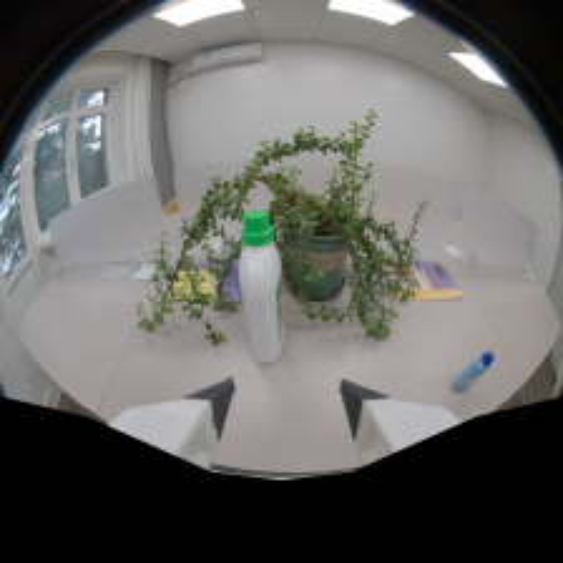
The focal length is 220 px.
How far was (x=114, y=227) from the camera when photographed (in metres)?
0.657

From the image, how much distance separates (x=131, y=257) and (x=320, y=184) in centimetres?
74.6

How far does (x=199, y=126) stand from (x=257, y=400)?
2.177 metres

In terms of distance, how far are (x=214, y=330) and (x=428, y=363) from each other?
0.441 meters

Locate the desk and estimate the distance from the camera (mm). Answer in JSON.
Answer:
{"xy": [114, 340], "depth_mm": 409}

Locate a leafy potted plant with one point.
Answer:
(315,232)

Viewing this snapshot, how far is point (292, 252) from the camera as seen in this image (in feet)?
1.264

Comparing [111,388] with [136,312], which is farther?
[136,312]

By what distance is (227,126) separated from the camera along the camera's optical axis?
155.5cm

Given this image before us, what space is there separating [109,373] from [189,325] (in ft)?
0.768

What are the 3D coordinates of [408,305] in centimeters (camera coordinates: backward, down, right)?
(-48.7, 5.6, 32.0)

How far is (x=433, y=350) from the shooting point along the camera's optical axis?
37.1 cm

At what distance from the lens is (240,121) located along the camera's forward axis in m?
1.524

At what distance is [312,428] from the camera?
0.280m

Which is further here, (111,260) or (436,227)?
(111,260)

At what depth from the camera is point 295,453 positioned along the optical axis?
0.809 feet

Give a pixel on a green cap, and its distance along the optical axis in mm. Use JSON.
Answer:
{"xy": [257, 229], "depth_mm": 275}

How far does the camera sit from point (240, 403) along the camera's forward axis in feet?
1.043

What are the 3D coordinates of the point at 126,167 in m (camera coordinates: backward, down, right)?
(-1.241, -0.940, -1.252)
